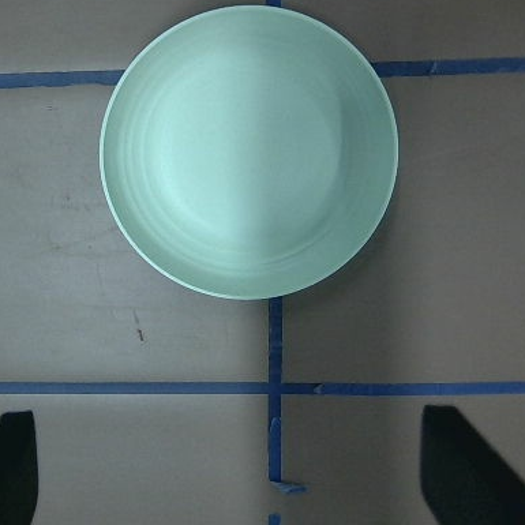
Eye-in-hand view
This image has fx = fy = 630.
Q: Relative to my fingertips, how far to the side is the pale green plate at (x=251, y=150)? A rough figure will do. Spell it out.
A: Four centimetres to the right.
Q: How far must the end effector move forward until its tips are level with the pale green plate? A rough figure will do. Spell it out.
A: Thirty centimetres.
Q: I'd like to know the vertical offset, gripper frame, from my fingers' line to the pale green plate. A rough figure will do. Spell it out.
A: Six centimetres up.
